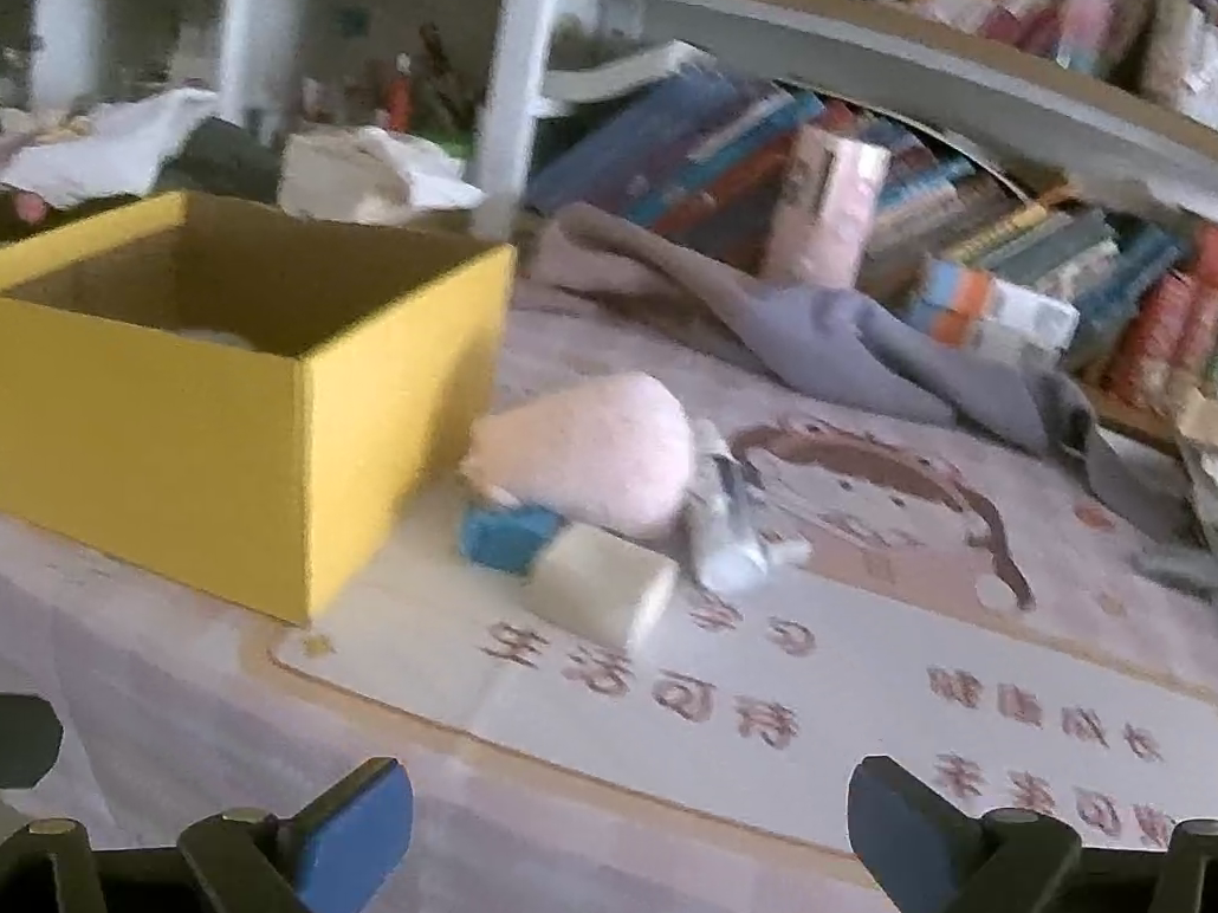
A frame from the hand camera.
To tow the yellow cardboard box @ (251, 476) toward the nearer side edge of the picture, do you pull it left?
Yes.
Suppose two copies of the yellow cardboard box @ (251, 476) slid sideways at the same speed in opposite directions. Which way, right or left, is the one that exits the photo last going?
Right.
